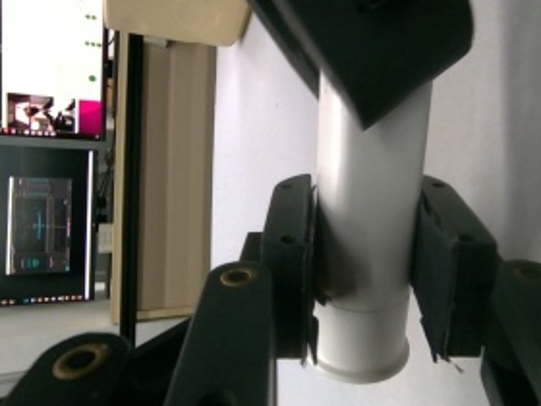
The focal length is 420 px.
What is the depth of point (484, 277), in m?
0.072
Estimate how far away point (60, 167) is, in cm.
165.0
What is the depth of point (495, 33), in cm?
11.8
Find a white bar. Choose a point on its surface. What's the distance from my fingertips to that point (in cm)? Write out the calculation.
Where the fingertips would meet: at (351, 213), depth ≈ 11.4 cm
White bar: at (370, 161), depth ≈ 7.6 cm
Forward = object depth − fingertip depth = 7.6 − 11.4 = -3.8 cm
Right of the fingertips ≈ 0.0 cm
Down from the fingertips ≈ -1.2 cm
Total distance = √(forward² + right² + down²) = √((-3.8)² + 0.0² + (-1.2)²) = 4.0 cm
